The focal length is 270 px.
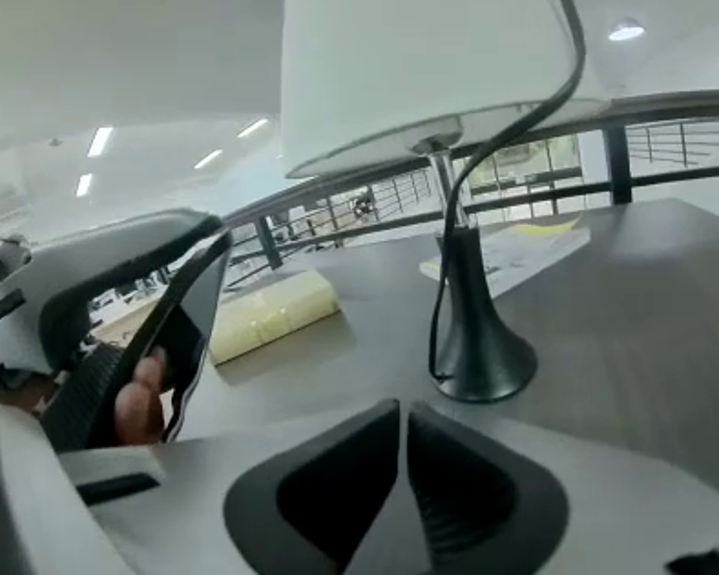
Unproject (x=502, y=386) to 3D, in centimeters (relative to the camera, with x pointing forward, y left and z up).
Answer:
(20.0, -11.3, -8.3)

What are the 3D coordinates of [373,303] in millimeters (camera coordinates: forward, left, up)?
(447, -22, -27)

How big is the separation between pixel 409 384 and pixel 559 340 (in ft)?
0.50

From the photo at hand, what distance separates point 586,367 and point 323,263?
69.4 cm

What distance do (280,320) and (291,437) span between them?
208 mm

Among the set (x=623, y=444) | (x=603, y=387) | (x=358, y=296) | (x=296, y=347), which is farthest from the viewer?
(x=358, y=296)

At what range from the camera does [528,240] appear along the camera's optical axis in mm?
434

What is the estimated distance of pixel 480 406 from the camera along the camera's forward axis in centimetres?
20.0

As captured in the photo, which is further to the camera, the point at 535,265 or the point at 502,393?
the point at 535,265

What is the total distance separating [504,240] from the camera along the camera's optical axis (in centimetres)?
47.1

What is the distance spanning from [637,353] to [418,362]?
0.21 m

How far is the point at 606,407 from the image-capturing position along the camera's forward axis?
0.470 ft

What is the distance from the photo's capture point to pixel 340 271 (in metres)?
0.68

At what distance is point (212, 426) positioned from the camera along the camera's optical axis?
28.5cm

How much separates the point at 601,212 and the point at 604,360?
0.52 meters

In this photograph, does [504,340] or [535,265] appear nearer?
[504,340]

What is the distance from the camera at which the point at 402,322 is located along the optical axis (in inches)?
14.35

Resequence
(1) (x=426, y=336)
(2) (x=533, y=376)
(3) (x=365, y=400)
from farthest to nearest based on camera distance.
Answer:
(1) (x=426, y=336) → (3) (x=365, y=400) → (2) (x=533, y=376)

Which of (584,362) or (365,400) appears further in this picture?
(365,400)

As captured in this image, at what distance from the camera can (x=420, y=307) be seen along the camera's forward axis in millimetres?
385

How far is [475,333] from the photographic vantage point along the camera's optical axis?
20.8cm

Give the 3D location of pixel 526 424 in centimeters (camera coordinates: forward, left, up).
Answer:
(16.7, -11.6, -10.3)

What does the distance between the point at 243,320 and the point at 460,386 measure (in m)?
0.33
